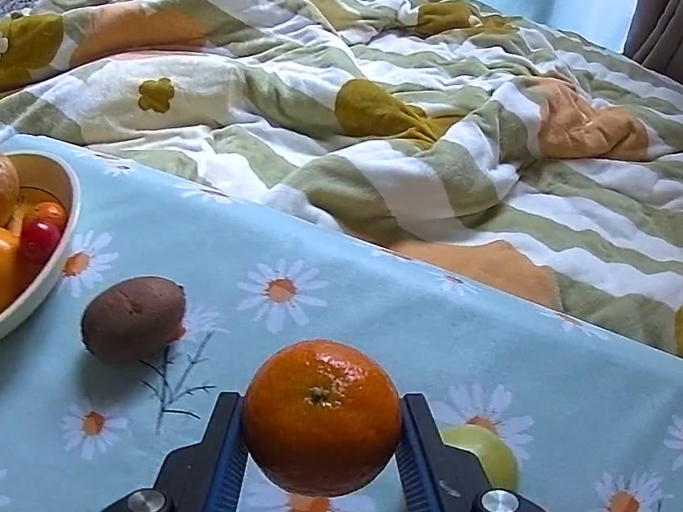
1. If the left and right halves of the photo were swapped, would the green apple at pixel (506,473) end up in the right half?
no
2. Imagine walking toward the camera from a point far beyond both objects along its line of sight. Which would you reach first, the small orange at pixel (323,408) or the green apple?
the green apple
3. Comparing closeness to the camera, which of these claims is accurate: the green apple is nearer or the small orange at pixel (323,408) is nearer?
the small orange is nearer
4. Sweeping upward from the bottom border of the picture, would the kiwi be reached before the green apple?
no
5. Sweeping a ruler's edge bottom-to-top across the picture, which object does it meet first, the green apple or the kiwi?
the green apple
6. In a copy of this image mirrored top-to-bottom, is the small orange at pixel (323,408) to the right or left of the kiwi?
right
